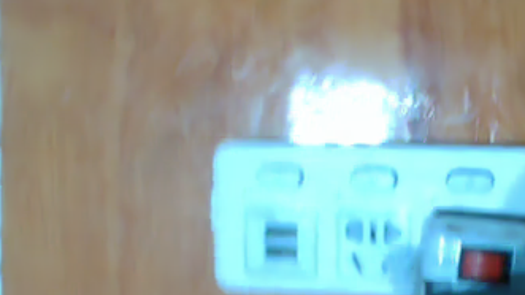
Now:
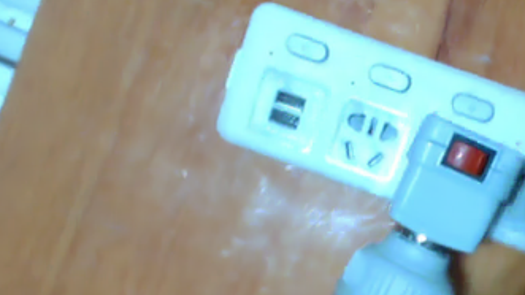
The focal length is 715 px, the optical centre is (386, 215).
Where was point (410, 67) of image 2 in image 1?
[391, 159]
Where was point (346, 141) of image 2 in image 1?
[351, 255]
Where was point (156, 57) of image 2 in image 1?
[134, 220]
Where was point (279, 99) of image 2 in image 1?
[270, 233]
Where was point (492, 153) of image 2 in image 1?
[508, 253]
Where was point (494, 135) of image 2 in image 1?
[502, 201]
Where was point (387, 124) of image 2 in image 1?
[387, 224]
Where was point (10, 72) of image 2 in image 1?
out of view
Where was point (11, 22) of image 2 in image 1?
out of view
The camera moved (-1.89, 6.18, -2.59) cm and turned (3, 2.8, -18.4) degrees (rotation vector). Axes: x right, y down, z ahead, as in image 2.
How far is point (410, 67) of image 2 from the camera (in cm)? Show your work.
Same point in image 1: (391, 159)
Lens distortion: small
Without the rotation = (391, 159) rotated by (-3, -2.8, 18.4) degrees = (368, 195)
Disparity in y = 195 - 67 = 128 px
Pixels from centre = 195 - 215 = -20 px
Depth = (focal length × move down - pixels from centre × move ahead) / disparity = (715 × 6.18 - (-20) × (-2.59)) / 128 = (4418.7 - 51.8) / 128 = 4366.9 / 128 = 34.1 cm
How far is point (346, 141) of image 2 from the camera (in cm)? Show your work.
Same point in image 1: (351, 255)
Lens distortion: small
Without the rotation = (351, 255) rotated by (-3, -2.8, 18.4) degrees = (299, 273)
Disparity in y = 273 - 141 = 132 px
Pixels from centre = 273 - 215 = 58 px
Depth = (focal length × move down - pixels from centre × move ahead) / disparity = (715 × 6.18 - 58 × (-2.59)) / 132 = (4418.7 - (-150.22)) / 132 = 4568.92 / 132 = 34.6 cm
